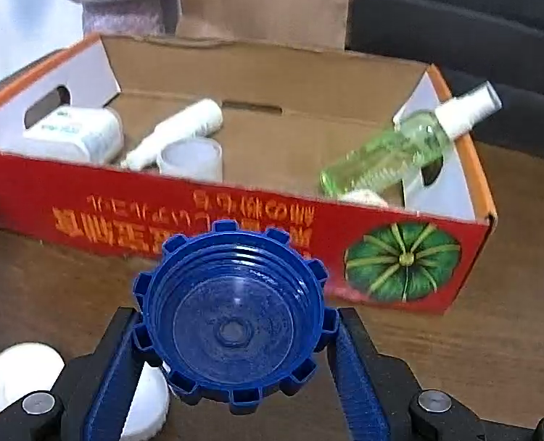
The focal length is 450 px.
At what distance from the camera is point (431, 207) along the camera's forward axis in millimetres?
261

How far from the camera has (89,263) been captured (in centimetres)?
25.0

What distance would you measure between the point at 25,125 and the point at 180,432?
10.10 inches

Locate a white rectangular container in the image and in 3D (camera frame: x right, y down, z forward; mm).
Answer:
(77,132), at (-133, -60, 280)

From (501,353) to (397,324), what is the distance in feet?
0.209

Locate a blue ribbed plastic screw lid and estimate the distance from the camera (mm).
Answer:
[234, 326], 117 mm

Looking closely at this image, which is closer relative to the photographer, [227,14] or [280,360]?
[280,360]

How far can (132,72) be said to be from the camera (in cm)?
41.2

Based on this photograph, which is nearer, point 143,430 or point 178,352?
point 178,352

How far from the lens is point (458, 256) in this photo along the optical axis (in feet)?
0.675

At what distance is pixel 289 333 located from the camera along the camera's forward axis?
115 millimetres

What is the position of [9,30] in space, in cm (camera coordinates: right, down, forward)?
(-43.4, -31.6, 60.0)

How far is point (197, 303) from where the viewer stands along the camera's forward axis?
0.118 meters

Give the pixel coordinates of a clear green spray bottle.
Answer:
(403,140)

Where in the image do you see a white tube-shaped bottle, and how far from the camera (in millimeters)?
[178, 129], 327 millimeters

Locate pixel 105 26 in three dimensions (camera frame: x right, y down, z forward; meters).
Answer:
(-0.186, -0.220, 0.444)

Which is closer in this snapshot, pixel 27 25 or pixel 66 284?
pixel 66 284

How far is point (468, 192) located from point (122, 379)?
0.197m

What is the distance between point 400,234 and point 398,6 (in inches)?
10.13

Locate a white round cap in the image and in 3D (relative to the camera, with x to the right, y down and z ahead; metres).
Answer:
[22,376], at (-0.112, 0.073, 0.171)

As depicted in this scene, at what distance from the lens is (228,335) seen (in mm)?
115

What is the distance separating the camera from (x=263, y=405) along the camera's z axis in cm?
19.1
